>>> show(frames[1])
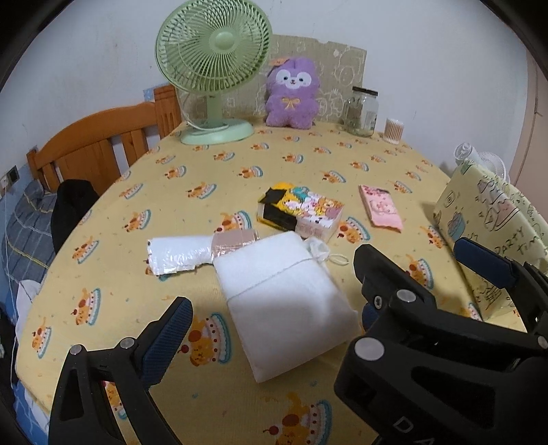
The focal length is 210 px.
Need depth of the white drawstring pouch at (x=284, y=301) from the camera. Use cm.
11.9 centimetres

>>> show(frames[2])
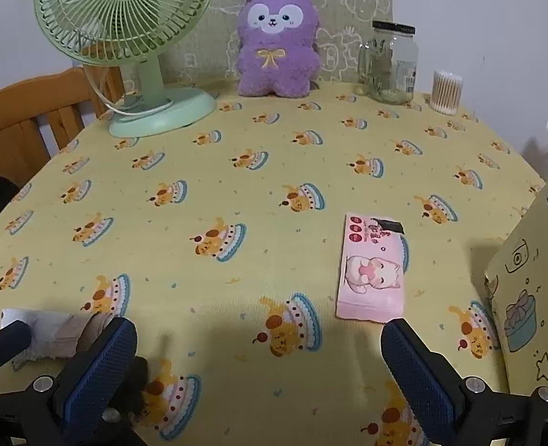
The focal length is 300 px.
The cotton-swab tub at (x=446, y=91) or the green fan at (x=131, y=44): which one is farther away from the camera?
the cotton-swab tub

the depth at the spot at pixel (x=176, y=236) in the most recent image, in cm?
21.1 centimetres

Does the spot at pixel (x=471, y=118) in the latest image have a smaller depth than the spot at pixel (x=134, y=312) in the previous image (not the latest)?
no

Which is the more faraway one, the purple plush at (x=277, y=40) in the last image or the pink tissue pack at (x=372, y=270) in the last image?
the purple plush

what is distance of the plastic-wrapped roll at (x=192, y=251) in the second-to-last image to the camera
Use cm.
15.6 centimetres

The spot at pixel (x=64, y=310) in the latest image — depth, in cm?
15.8 centimetres

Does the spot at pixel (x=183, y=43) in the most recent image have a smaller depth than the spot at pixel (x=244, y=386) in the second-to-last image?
no

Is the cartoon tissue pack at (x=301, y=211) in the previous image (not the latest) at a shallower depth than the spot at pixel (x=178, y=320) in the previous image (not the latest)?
no

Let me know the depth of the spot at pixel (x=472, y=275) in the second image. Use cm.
17.3 centimetres

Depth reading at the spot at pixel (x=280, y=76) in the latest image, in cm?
42.7 centimetres

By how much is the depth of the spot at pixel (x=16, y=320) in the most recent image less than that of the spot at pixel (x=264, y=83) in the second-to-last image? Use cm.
36.5 centimetres

